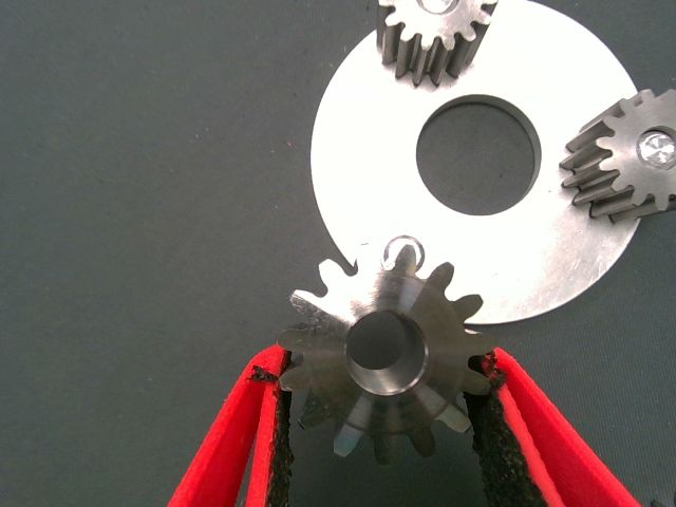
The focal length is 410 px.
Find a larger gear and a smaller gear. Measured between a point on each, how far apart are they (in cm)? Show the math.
Larger gear: at (395, 396), depth ≈ 7.5 cm
Smaller gear: at (620, 161), depth ≈ 14.1 cm
Gap across the image ≈ 10.5 cm
Depth gap = 14.1 - 7.5 = 6.6 cm
Straight-line distance = √(gap across the image² + depth gap²) = √(10.5² + 6.6²) = 12.4 cm
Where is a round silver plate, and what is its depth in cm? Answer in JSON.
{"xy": [531, 256], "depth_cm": 16.8}
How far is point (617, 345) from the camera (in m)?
0.171
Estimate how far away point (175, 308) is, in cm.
18.3
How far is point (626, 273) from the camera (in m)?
0.172
